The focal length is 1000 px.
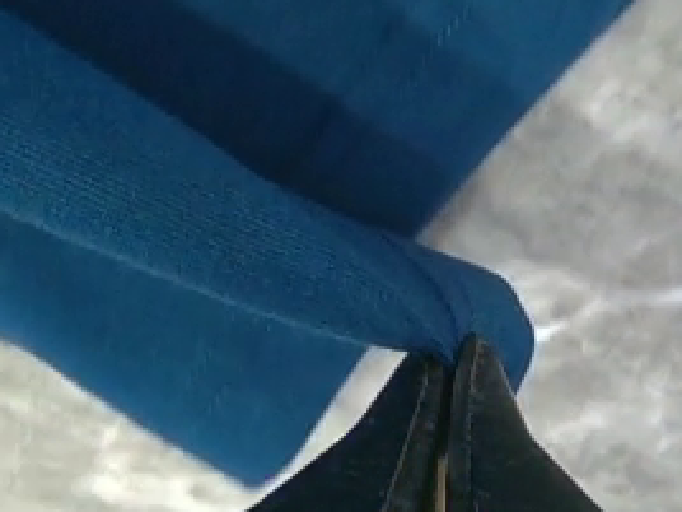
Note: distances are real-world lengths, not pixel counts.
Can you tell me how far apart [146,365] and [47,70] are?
0.069m

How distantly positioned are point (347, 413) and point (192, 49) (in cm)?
8.7

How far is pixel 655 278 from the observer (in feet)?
0.619

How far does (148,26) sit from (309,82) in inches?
0.99

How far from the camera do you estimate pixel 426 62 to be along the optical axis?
0.517 ft

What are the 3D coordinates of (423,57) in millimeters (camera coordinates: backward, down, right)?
(-157, -31, 13)

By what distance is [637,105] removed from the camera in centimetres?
16.5

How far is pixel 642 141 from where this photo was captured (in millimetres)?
169

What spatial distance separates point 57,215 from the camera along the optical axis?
14.4 centimetres

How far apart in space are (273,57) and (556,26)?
4.4 cm

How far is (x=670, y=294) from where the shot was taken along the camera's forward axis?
0.627ft

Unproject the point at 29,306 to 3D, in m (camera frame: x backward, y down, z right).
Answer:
(-0.184, 0.009, -0.054)

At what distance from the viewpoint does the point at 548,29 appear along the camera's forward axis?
0.507 feet

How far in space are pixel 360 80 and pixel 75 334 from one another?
7.2 centimetres

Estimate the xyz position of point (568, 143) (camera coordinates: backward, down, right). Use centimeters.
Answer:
(-16.9, -1.9, 3.9)

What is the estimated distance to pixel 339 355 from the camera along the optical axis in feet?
0.625

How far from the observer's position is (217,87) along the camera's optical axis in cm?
16.0

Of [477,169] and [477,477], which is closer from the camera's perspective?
[477,477]

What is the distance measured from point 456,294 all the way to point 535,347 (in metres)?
0.046
